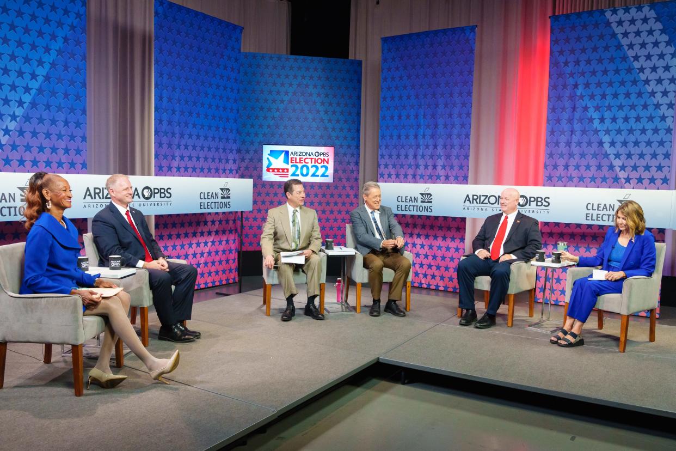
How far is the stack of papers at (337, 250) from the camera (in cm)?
532.8
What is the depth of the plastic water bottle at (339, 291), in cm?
581.6
